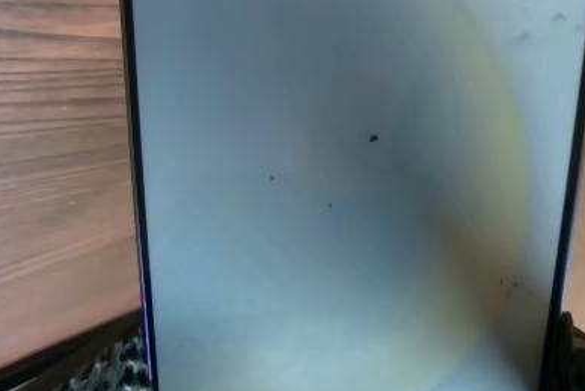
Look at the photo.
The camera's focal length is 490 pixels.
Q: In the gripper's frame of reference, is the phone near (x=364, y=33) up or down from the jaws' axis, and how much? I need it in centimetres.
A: Shift 5.8 centimetres up.
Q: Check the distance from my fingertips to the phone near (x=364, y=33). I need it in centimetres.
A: Estimated at 5.9 centimetres.
